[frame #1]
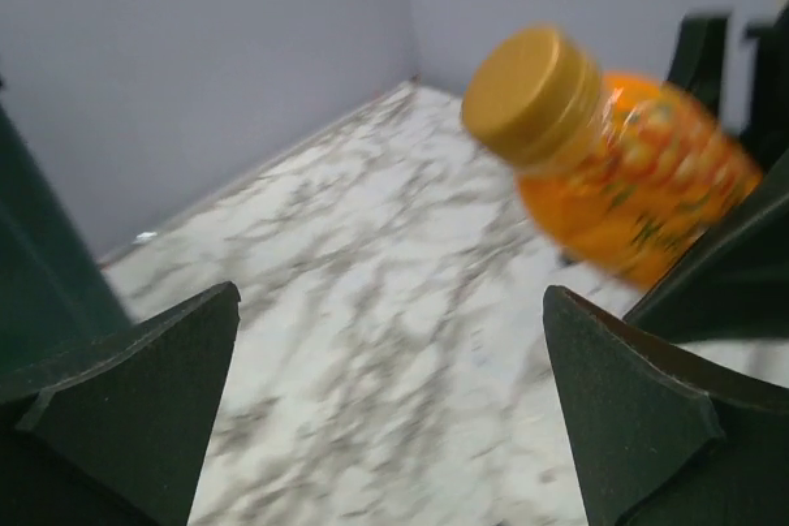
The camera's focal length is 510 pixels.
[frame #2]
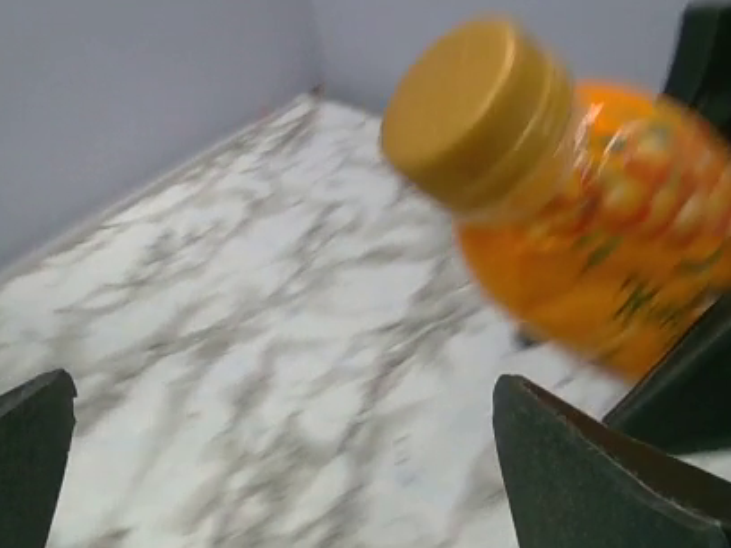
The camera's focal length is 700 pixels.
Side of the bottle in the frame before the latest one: right.
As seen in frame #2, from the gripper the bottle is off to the right.
